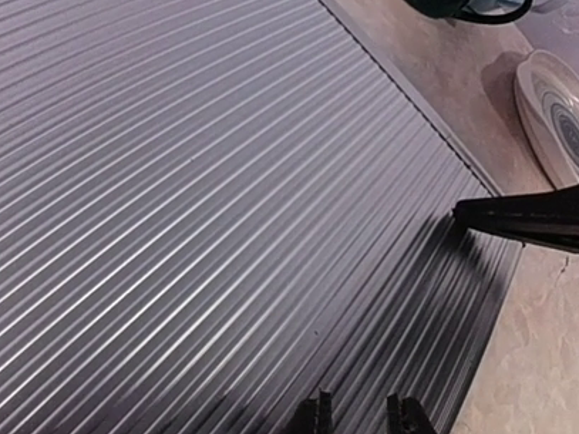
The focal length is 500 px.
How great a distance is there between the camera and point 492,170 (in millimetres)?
324

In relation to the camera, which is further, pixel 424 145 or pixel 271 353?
pixel 424 145

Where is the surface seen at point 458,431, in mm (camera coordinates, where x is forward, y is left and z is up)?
(216, -77, -104)

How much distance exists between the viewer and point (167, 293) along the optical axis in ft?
0.369

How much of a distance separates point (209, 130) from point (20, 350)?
76 mm

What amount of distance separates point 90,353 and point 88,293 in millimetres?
13

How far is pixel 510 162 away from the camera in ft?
1.118

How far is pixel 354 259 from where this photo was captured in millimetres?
142

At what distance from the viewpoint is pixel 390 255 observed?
5.85 inches

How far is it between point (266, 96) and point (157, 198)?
0.052m

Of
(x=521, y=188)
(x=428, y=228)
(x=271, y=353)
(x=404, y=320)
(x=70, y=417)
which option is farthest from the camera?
(x=521, y=188)

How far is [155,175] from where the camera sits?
0.123 meters

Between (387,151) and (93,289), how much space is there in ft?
0.351

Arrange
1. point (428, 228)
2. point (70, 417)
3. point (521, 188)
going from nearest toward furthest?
point (70, 417)
point (428, 228)
point (521, 188)

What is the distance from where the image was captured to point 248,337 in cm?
11.8

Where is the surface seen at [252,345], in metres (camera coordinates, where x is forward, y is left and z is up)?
(0.118, 0.009, -0.030)

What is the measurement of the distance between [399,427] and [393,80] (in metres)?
0.140

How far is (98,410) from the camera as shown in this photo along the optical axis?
0.309ft

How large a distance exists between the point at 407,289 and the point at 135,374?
82 millimetres

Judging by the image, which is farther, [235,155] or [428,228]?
[428,228]

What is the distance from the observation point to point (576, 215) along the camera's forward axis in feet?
0.403

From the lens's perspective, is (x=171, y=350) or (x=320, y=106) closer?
(x=171, y=350)

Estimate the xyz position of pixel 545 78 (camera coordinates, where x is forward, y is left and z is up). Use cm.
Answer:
(42.7, -24.5, 13.1)
